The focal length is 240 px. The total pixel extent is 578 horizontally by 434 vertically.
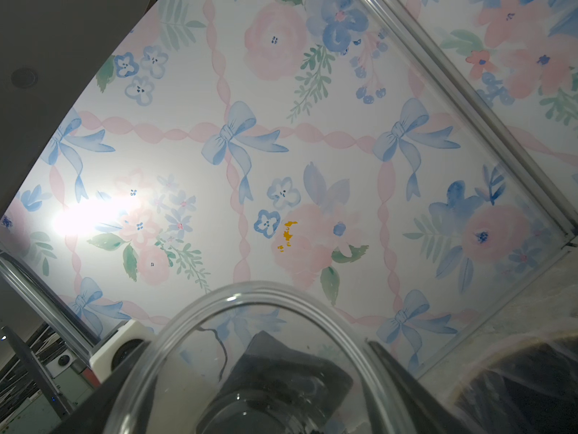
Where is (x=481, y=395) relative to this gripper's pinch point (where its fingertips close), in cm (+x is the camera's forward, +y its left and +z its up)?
(12.5, -16.8, -8.8)

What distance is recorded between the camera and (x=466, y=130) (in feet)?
1.90

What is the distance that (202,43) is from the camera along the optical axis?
1.644 ft

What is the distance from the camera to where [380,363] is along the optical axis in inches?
3.35

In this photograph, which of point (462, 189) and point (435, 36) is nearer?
point (435, 36)

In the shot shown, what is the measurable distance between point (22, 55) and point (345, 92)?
5.793 feet

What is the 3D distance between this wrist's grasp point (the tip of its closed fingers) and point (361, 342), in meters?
0.04

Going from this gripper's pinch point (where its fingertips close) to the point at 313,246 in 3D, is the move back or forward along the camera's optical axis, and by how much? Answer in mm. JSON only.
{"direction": "forward", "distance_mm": 477}

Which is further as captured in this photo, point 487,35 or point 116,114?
point 116,114

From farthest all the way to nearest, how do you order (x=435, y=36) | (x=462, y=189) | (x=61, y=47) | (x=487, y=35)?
(x=61, y=47) > (x=462, y=189) > (x=435, y=36) > (x=487, y=35)

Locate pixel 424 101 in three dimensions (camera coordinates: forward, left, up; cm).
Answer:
(56.6, -29.3, 23.7)

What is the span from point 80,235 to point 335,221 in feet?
1.98

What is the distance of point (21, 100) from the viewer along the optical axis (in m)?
1.29

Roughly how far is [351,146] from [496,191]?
342mm

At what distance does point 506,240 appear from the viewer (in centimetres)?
60.9

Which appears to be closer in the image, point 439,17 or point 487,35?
point 487,35

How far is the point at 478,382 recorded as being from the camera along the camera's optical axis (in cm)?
22.4

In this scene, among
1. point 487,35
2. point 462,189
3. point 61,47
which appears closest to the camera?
point 487,35

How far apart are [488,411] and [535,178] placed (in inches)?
21.64

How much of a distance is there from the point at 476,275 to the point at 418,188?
0.778 ft

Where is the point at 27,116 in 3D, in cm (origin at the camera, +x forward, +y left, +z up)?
(137.2, 165.7, 59.2)

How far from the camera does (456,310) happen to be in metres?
0.62

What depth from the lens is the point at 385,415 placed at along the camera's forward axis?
85 millimetres

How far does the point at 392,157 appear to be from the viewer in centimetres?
57.3

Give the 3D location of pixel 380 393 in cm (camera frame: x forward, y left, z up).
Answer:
(8.6, -3.1, -5.6)

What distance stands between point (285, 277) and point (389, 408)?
497 mm

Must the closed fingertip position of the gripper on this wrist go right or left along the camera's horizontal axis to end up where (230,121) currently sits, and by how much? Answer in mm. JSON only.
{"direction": "left", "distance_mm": 122}
